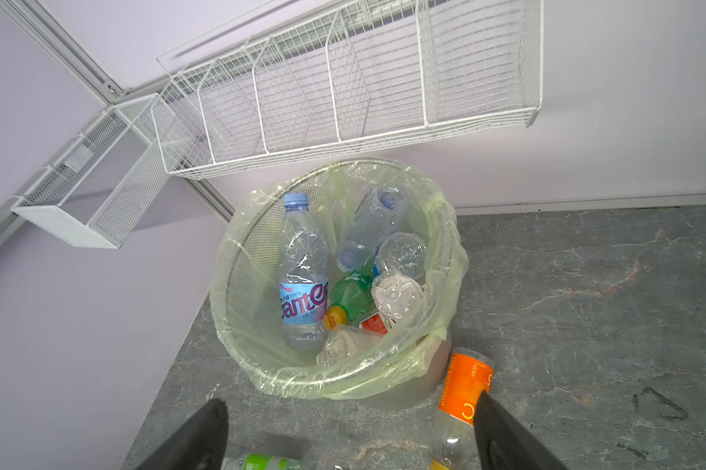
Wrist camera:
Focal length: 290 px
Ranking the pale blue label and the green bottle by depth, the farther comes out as the green bottle.
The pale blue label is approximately 57 millimetres in width.
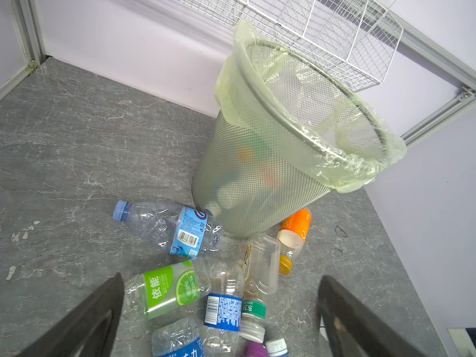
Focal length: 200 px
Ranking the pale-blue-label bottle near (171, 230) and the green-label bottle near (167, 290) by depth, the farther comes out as the pale-blue-label bottle.
